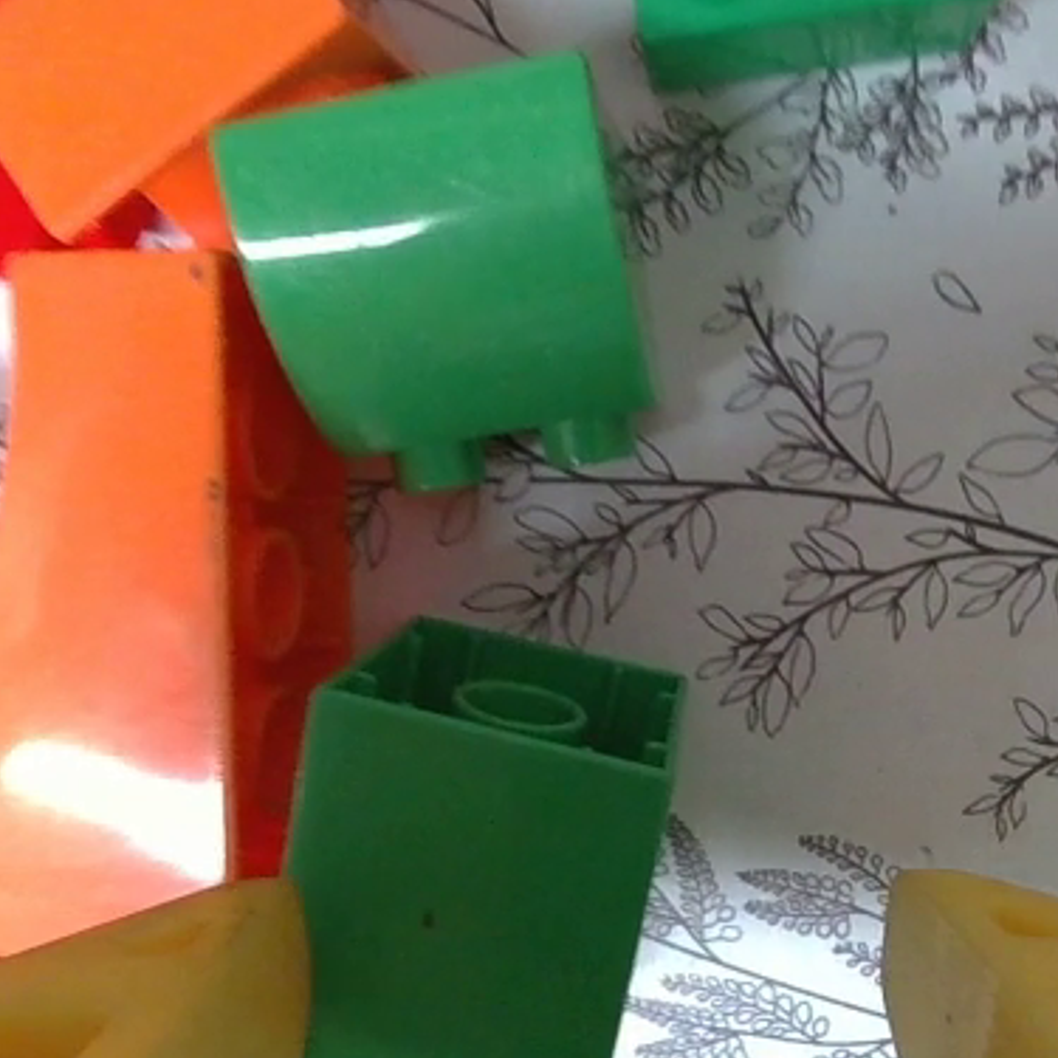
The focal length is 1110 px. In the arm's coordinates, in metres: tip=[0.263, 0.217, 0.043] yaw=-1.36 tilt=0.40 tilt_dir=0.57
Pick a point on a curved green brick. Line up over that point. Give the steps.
Curved green brick: pixel (438, 255)
Spot straight below the gripper: (597, 926)
Gap right in the picture ≈ -0.012 m
Gap up in the picture ≈ 0.057 m
Picture right, in the arm's axes = (cos(yaw), sin(yaw)) = (cos(-1.36), sin(-1.36)) = (0.209, -0.978)
Picture up, in the arm's axes = (-sin(yaw), cos(yaw)) = (0.978, 0.209)
Move = gap right × picture right + gap up × picture up = -0.012 × (0.209, -0.978) + 0.057 × (0.978, 0.209) = (0.053, 0.024) m
Target = tip + move = (0.263, 0.217) + (0.053, 0.024) = (0.316, 0.241) m
Distance to move = √(0.053² + 0.024²) = 0.058 m
Lined up before moving (within 0.02 m)? 0.058 ≥ 0.02, so no
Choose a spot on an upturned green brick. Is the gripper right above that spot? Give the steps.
Upturned green brick: pixel (478, 915)
Spot straight below the gripper: (597, 926)
Gap right in the picture ≈ -0.010 m
Gap up in the picture ≈ 0.001 m
Picture right, in the arm's axes = (cos(yaw), sin(yaw)) = (cos(-1.36), sin(-1.36)) = (0.209, -0.978)
Picture up, in the arm's axes = (-sin(yaw), cos(yaw)) = (0.978, 0.209)
Move = gap right × picture right + gap up × picture up = -0.010 × (0.209, -0.978) + 0.001 × (0.978, 0.209) = (-0.001, 0.010) m
Target = tip + move = (0.263, 0.217) + (-0.001, 0.010) = (0.262, 0.227) m
Distance to move = √((-0.001)² + 0.010²) = 0.010 m
Lined up (within 0.02 m)? 0.010 < 0.02, so yes
